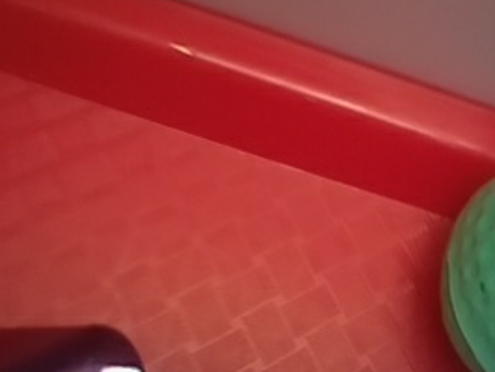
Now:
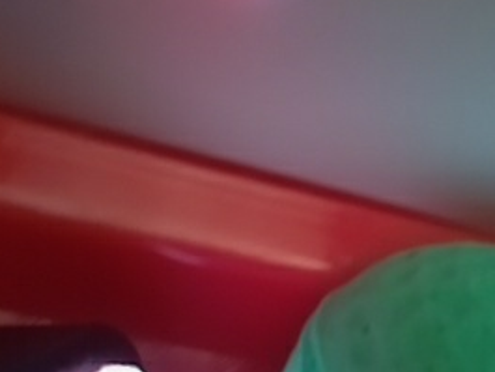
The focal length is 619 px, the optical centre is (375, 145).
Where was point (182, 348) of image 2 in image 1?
[398, 197]
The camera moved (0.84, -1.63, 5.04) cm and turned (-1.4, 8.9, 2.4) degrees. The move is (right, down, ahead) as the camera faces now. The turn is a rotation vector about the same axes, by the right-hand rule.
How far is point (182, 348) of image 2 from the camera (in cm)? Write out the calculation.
Match in image 1: (398, 197)
Lens distortion: small
Corrected for the turn = (398, 197) rotated by (1.4, -8.9, -2.4) degrees = (303, 183)
Shift in y = 183 - 348 = -165 px
Pixels from centre = 183 - 145 = 38 px
Depth = (focal length · move down - pixels from centre · move ahead) / shift = (619 · (-1.63) - 38 · 5.04) / (-165) = (-1008.97 - 191.52) / (-165) = -1200.49 / (-165) = 7.3 cm
